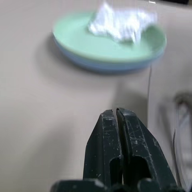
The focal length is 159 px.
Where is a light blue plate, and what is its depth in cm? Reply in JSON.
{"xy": [103, 66], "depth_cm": 20.3}
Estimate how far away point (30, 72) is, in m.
0.22
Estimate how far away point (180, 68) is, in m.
0.25
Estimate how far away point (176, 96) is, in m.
0.21
